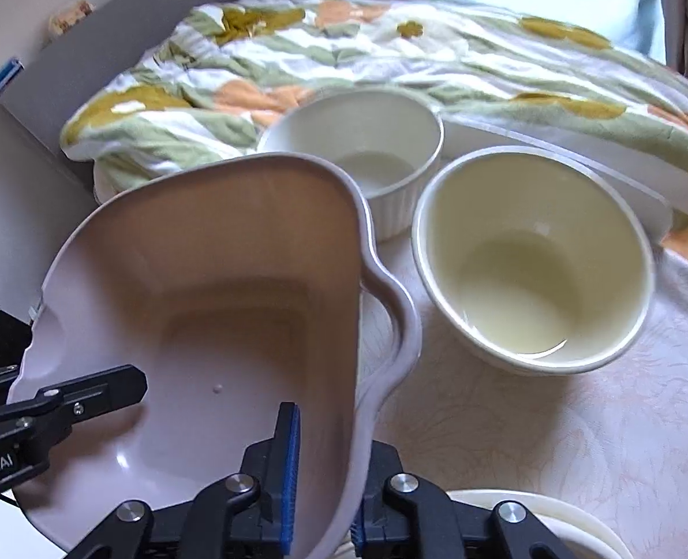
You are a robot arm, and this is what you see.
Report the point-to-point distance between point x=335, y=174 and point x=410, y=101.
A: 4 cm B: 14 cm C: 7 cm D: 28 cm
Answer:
B
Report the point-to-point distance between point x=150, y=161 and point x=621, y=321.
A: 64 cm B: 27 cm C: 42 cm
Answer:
A
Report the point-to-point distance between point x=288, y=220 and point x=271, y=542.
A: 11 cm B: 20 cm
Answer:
A
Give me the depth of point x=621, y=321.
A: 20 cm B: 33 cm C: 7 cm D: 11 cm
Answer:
D
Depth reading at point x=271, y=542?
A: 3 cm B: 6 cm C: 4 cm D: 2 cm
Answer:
B
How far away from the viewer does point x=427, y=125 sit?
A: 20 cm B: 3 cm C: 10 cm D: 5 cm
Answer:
A
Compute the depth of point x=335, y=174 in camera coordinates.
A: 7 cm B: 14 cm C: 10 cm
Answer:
C
